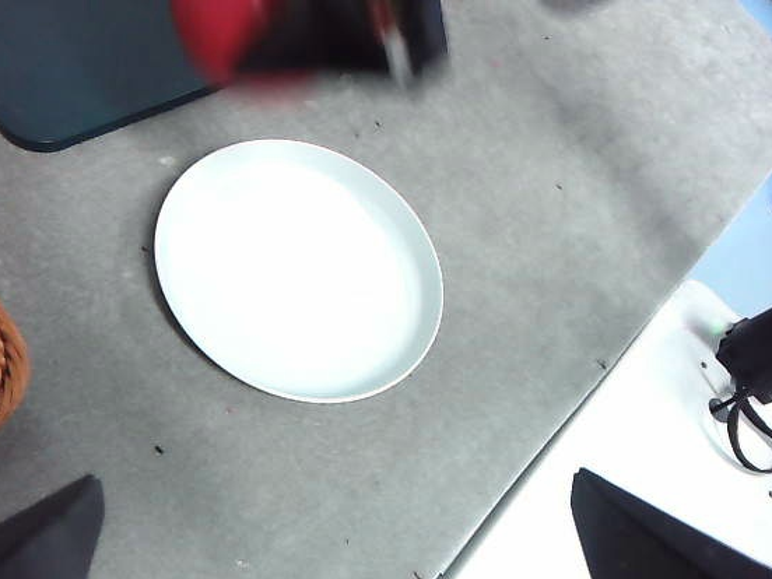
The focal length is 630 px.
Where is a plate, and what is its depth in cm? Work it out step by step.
Position in the image: (299, 269)
Edges: (162, 203), (434, 339)
Apparent span = √((434 − 162)² + (339 − 203)²) = 304 px
True span ≈ 18.9 cm
Depth = focal length × true span ÷ apparent span = 630 × 18.9 ÷ 304 = 39.2 cm
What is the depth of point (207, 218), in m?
0.40
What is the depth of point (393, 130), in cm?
50.0
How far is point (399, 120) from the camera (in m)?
0.51
